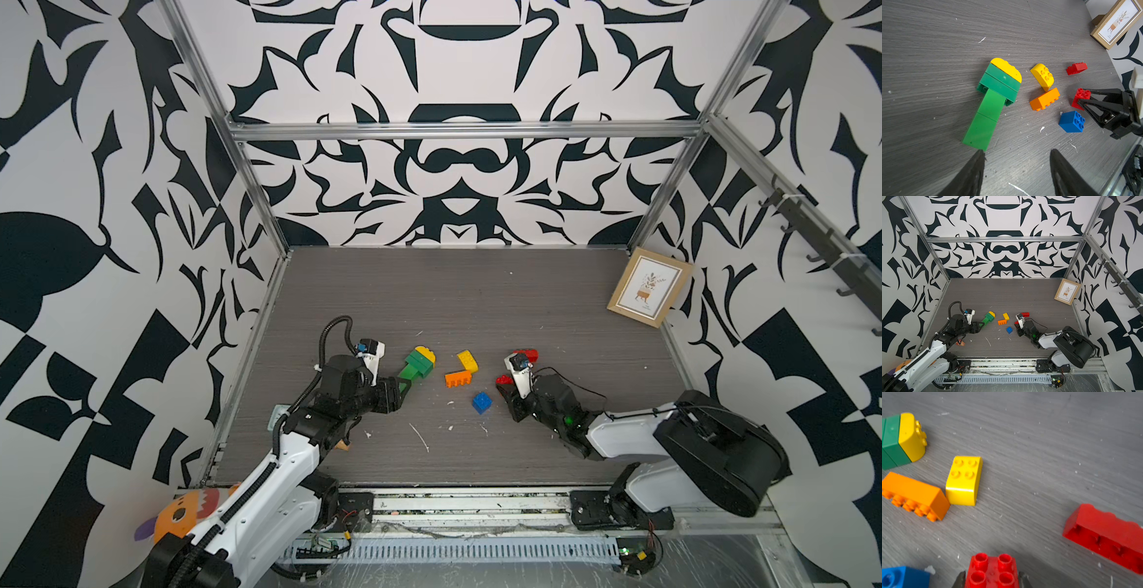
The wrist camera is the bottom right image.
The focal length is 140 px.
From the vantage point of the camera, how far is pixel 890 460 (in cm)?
16.5

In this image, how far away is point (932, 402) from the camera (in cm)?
27.2

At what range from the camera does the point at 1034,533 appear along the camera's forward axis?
140 millimetres

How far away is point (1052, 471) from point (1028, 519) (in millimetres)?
69

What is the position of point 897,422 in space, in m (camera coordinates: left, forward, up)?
(0.154, 0.175, 0.085)

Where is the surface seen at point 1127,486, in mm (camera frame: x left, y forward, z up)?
(-125, 177, 3)

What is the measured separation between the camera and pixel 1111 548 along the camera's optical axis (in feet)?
0.412

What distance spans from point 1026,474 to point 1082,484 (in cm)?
6.4

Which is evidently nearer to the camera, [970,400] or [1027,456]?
[1027,456]

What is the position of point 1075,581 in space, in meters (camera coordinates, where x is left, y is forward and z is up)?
(-0.051, 0.121, -0.070)

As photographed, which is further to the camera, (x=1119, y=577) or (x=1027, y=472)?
(x=1027, y=472)

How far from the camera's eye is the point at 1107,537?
11.2cm

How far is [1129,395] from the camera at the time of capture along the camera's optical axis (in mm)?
289

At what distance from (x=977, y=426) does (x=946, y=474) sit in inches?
3.90

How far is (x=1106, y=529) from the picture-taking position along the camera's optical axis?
0.116m

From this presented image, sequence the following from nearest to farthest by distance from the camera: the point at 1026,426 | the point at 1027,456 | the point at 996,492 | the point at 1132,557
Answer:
the point at 1132,557
the point at 996,492
the point at 1027,456
the point at 1026,426

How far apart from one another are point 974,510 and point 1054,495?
0.090 metres

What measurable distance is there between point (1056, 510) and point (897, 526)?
168mm

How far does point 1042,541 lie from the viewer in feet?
0.448

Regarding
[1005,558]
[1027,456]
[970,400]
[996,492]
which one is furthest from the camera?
[970,400]

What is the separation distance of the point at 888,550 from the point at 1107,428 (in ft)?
1.030

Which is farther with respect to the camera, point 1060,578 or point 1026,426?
point 1026,426

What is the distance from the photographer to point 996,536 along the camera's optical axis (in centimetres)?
13.6
